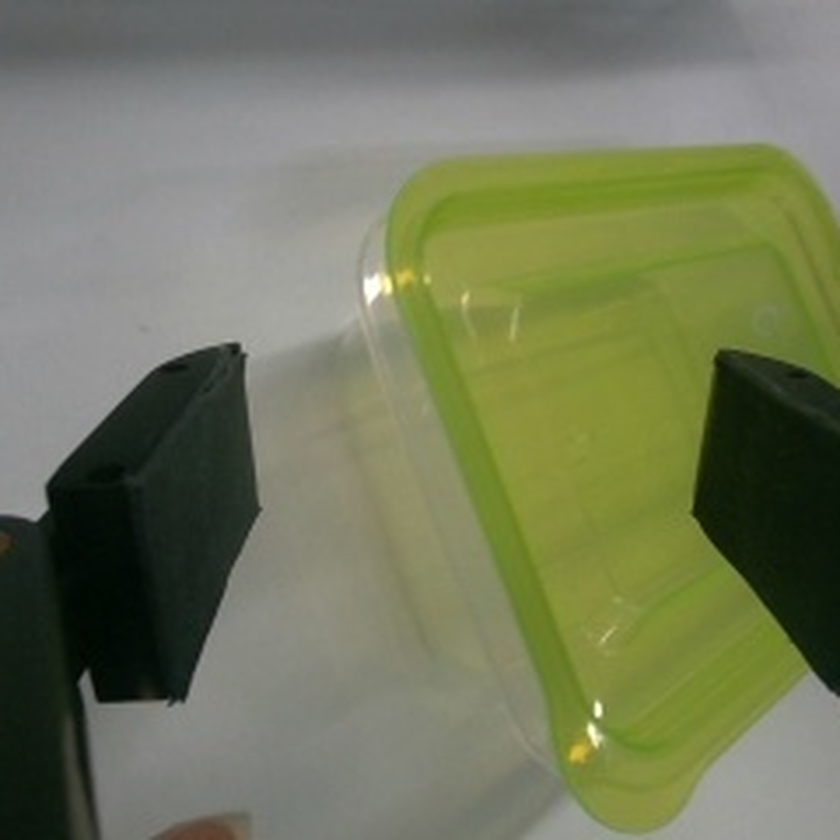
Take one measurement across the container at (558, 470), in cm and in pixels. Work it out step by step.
Physical size ≈ 11.3 cm
Edges: (518, 156), (756, 717)
Apparent size = √((756 − 518)² + (717 − 156)²) = 609 px
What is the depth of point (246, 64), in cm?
17.7
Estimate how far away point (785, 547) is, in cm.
9.2
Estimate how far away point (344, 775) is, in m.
0.142
